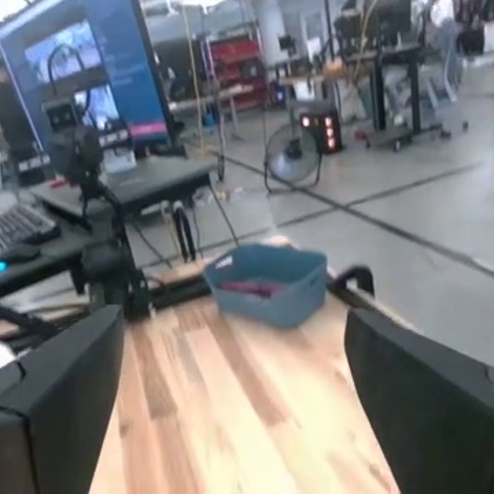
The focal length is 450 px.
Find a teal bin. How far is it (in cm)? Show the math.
Position in the image: (265, 265)
Edges: (205, 273), (324, 294)
Size in the image = √((324 - 205)² + (294 - 273)²) = 121 px
Actual size ≈ 21.6 cm
Depth = focal length × actual size / size in the image = 450 × 21.6 / 121 = 80.3 cm
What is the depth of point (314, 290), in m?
0.725
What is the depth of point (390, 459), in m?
0.088
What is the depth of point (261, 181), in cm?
479.5
